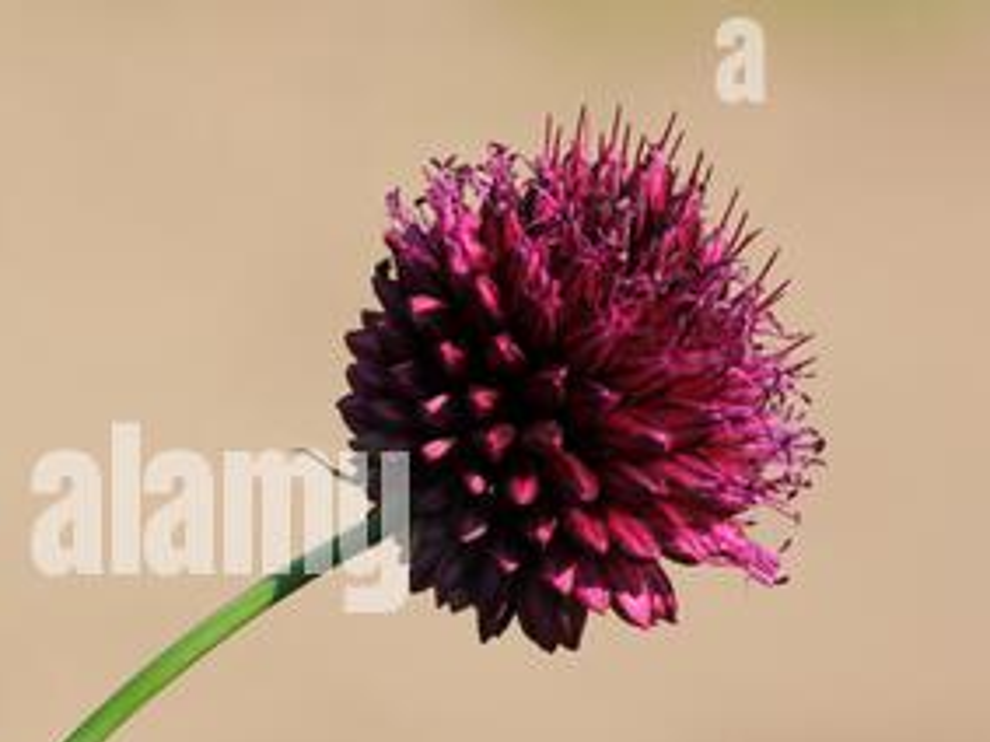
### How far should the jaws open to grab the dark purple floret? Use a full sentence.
The width across the dark purple floret works out to 28 millimeters.

